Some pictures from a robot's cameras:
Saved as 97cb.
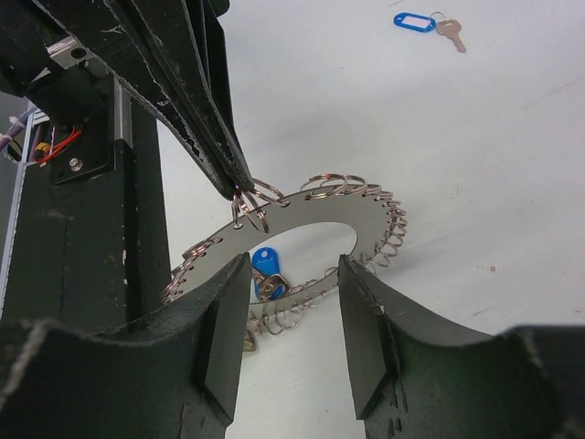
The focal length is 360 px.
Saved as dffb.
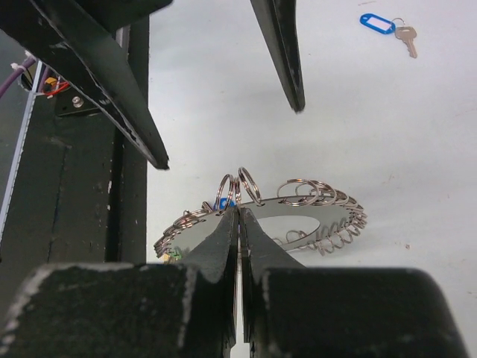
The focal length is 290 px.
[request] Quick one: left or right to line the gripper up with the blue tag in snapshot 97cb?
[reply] right
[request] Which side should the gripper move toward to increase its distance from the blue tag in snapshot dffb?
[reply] left
